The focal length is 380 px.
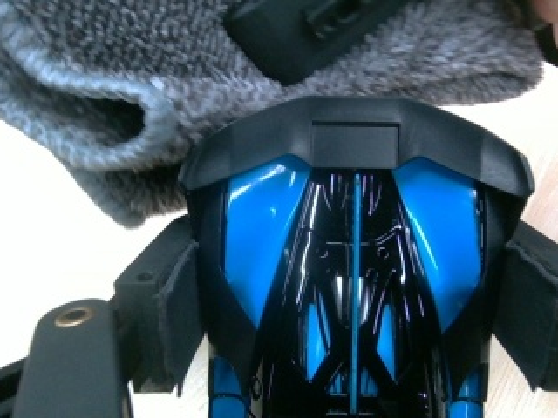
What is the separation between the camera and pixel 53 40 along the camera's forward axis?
0.254ft

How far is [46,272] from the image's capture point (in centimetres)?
21.4

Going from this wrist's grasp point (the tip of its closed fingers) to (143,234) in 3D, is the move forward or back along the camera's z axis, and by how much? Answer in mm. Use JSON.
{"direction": "forward", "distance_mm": 119}

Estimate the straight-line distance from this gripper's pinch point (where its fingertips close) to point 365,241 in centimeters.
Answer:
3.7

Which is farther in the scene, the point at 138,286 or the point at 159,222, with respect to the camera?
the point at 159,222

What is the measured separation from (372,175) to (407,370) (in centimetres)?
4.1

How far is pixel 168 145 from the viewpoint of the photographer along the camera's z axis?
80mm

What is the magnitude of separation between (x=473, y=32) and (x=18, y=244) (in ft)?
0.804

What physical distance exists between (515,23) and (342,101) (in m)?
0.061

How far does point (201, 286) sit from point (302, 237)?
0.081 feet

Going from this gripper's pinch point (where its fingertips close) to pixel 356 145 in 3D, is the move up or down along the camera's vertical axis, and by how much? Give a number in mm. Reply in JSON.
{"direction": "up", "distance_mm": 20}

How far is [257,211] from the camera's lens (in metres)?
0.078

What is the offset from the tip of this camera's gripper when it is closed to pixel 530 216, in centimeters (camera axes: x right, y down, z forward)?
(16.1, -0.2, 14.2)

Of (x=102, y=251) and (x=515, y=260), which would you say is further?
(x=102, y=251)

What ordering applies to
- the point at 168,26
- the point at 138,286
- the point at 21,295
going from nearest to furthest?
the point at 138,286 < the point at 168,26 < the point at 21,295

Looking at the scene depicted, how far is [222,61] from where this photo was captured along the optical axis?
9.3 centimetres

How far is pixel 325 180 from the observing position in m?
0.076

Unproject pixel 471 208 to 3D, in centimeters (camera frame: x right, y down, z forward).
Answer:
(3.9, 0.0, 7.4)

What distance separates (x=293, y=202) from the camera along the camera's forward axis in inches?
3.03

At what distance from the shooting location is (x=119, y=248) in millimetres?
225

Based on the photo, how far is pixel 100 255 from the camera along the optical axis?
222 millimetres

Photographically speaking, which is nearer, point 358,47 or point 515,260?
point 515,260

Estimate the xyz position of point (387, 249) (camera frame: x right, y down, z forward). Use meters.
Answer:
(0.022, 0.008, 0.075)

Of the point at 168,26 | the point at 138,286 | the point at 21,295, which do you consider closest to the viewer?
the point at 138,286

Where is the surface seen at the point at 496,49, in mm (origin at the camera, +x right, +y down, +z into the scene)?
(57, -42, 96)

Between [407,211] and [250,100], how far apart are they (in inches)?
1.92

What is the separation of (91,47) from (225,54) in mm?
29
